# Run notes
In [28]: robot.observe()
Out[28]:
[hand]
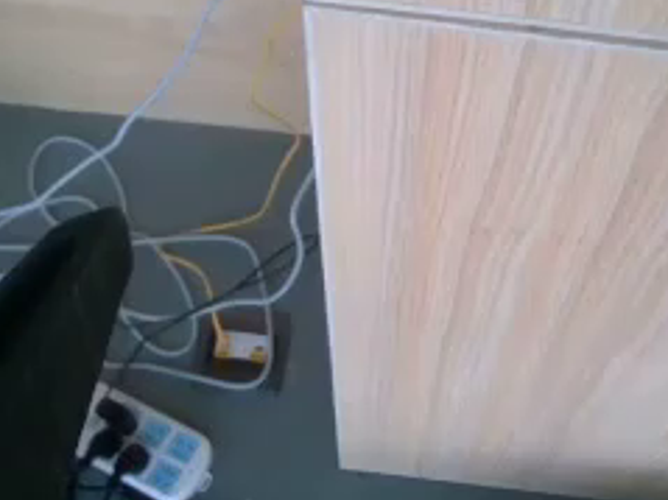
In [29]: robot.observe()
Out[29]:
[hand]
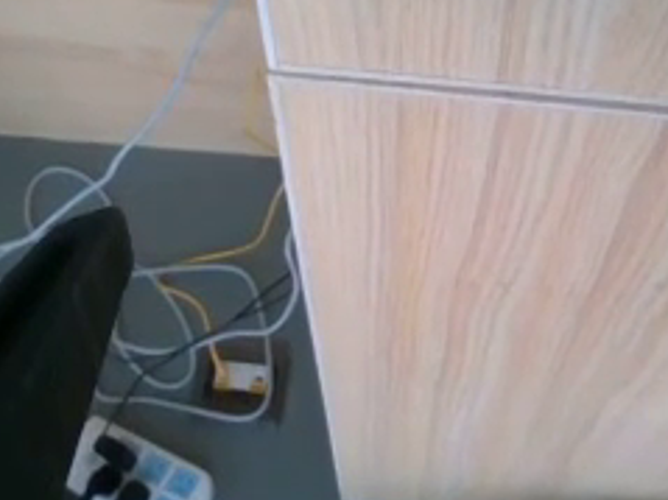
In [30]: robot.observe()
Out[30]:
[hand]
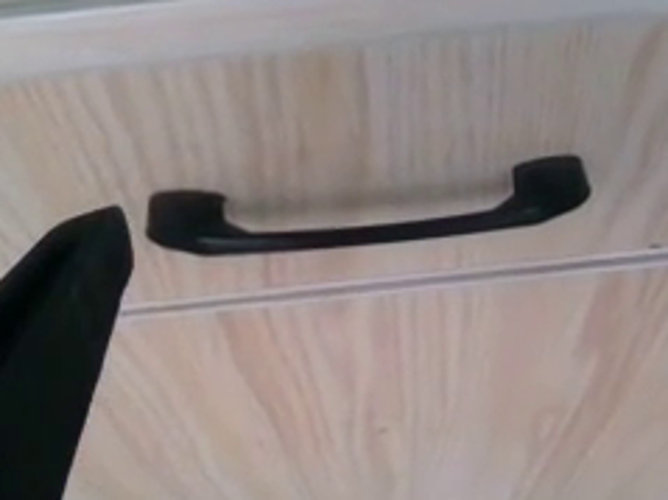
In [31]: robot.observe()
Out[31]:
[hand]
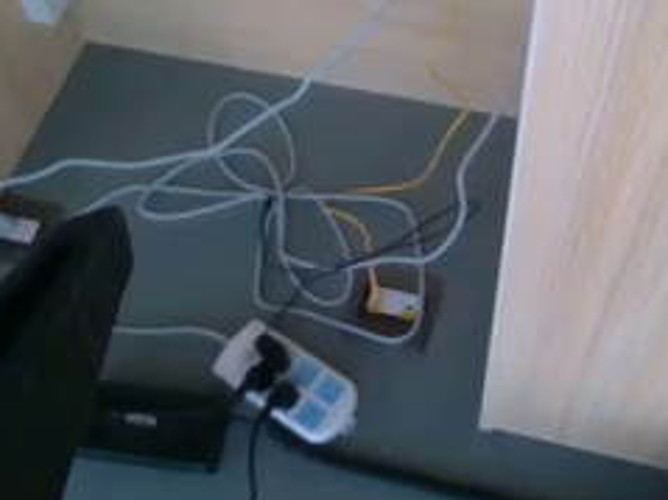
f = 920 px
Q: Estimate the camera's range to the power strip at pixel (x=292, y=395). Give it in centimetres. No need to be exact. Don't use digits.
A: One hundred five centimetres
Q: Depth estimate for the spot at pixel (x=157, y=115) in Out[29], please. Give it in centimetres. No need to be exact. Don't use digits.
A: One hundred fourteen centimetres
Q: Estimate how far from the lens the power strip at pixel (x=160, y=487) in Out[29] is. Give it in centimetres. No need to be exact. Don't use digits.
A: One hundred one centimetres
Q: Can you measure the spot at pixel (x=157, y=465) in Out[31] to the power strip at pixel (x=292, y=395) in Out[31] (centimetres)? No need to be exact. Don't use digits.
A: Sixteen centimetres
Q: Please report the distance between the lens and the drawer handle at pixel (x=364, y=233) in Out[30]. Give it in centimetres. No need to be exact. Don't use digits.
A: Twenty-seven centimetres
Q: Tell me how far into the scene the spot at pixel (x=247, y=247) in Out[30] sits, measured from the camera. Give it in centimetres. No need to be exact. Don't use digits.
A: Twenty-seven centimetres
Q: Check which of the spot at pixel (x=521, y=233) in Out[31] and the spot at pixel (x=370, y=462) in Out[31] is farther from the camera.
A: The spot at pixel (x=370, y=462) in Out[31]
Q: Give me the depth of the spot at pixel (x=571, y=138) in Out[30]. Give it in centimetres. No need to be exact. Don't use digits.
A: Twenty-six centimetres
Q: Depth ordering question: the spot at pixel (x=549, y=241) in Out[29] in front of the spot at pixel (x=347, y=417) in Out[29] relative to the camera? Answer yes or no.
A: Yes
